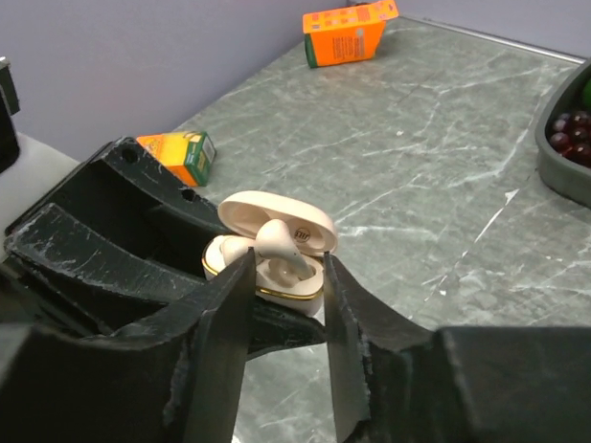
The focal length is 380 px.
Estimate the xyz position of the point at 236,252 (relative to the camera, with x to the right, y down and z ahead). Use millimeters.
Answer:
(-24, 12, 153)

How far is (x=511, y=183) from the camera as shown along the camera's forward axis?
0.46 m

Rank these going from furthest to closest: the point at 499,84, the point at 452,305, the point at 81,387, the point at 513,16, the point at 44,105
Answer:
the point at 513,16 → the point at 499,84 → the point at 44,105 → the point at 452,305 → the point at 81,387

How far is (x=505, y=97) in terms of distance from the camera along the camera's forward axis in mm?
556

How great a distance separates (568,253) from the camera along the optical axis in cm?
39.6

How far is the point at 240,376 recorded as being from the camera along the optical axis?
0.13 meters

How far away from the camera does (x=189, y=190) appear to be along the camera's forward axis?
7.22 inches

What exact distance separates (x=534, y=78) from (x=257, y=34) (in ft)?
1.62

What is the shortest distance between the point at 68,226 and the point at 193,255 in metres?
0.06

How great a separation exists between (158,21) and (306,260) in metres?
0.58

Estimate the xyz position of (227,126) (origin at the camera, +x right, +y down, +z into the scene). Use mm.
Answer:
(-115, -161, 637)

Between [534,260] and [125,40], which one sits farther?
[125,40]

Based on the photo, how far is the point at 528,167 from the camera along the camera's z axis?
47.2 centimetres

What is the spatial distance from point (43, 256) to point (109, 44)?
0.54m

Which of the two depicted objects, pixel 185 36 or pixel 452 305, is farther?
pixel 185 36

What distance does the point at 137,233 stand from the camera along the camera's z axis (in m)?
0.18

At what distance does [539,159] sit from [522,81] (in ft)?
0.68

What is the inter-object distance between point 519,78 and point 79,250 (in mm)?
654

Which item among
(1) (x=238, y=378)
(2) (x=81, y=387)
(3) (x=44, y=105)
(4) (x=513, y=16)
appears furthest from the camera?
(4) (x=513, y=16)

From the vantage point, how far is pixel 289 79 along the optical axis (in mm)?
688

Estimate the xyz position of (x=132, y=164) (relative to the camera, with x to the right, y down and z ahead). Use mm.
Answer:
(-74, -26, 172)

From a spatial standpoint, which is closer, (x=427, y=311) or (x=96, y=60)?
(x=427, y=311)

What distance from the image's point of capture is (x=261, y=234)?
0.15 m
